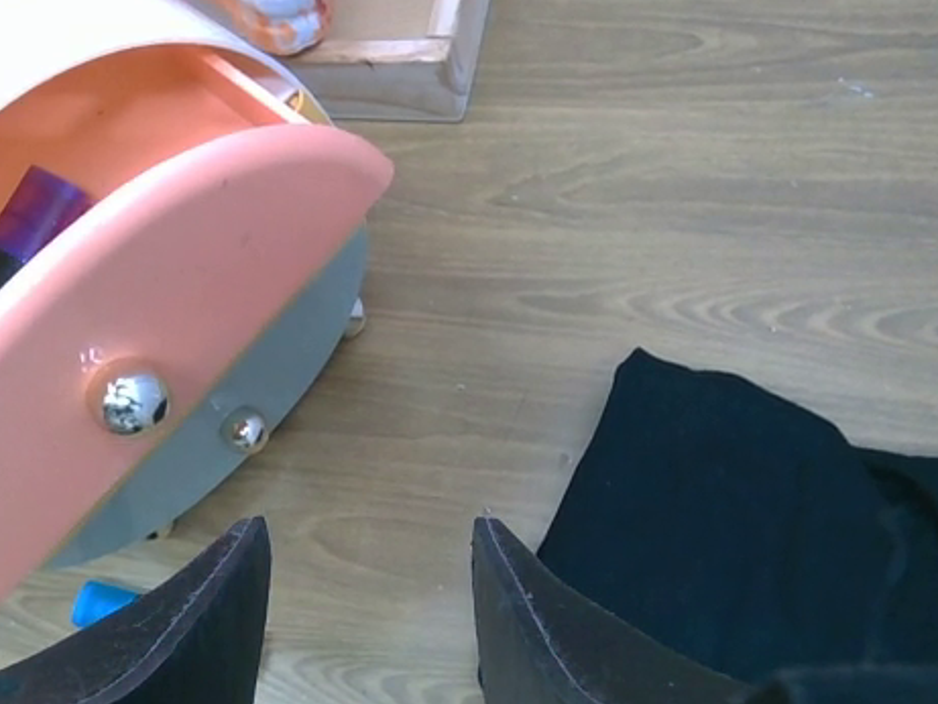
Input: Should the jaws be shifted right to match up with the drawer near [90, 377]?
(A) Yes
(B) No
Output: B
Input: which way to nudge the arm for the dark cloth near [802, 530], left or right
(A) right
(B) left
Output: A
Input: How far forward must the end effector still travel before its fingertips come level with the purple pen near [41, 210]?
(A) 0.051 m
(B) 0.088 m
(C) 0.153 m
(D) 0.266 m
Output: C
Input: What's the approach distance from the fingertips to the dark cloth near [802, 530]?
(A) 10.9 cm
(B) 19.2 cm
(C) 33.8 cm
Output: A
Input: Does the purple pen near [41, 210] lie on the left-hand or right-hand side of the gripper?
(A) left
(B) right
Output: A
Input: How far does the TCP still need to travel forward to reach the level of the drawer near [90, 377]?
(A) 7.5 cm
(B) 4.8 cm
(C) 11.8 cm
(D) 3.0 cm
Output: A
